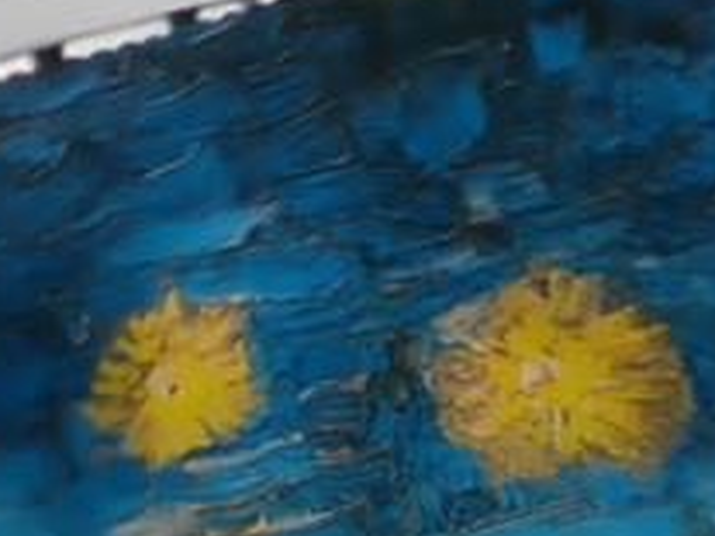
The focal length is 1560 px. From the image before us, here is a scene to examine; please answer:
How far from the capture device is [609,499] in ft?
1.358

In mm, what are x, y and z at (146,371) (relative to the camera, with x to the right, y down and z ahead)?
(-58, 28, 425)

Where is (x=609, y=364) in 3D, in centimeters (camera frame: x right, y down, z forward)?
(6.7, 2.6, 41.5)

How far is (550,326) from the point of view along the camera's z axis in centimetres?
41.6

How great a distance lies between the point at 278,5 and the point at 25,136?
78mm

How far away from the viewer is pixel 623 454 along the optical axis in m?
0.413

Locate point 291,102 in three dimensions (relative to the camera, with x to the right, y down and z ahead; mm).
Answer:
(-18, -45, 424)

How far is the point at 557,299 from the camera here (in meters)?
0.416

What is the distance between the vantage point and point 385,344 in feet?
1.378

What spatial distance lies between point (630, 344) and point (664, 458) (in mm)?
31

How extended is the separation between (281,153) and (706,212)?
115 millimetres

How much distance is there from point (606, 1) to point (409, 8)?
0.053 metres

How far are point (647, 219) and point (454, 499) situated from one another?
91 millimetres

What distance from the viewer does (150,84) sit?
1.402 ft

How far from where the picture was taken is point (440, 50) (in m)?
0.421

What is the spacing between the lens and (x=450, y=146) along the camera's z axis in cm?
42.0

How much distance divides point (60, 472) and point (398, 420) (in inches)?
3.69

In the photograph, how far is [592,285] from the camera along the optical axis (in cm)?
41.6
